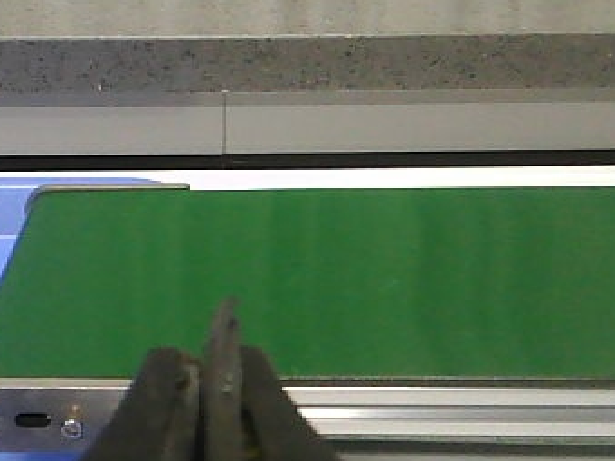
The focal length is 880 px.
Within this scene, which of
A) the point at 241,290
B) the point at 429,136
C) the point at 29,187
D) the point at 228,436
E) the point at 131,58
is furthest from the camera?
the point at 429,136

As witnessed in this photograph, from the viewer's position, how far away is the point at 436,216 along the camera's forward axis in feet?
1.37

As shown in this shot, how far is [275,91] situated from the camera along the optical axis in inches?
23.52

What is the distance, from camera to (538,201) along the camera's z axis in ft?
1.42

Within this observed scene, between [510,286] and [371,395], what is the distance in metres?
0.09

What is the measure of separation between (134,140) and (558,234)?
313 millimetres

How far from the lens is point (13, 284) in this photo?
348 mm

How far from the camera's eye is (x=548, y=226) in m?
0.41

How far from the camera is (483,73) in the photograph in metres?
0.60

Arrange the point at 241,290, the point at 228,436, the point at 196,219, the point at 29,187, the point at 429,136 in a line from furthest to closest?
1. the point at 429,136
2. the point at 29,187
3. the point at 196,219
4. the point at 241,290
5. the point at 228,436

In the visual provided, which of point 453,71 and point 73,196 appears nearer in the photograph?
point 73,196

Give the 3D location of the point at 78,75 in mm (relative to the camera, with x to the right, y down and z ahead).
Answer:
(-152, -104, 576)

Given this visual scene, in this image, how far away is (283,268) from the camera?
370mm

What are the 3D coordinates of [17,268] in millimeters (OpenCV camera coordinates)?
(-120, 16, 359)

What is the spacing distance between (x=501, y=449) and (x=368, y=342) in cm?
5.7

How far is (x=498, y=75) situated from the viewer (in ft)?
1.99

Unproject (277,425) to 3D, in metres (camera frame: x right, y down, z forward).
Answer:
(-0.003, 0.021, 0.095)

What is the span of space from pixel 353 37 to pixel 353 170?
0.319 feet

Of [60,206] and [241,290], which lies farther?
[60,206]

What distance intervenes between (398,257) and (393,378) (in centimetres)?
8.4

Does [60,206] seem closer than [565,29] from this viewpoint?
Yes

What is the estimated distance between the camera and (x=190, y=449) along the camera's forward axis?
0.10 m

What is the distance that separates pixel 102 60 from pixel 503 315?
0.34 metres
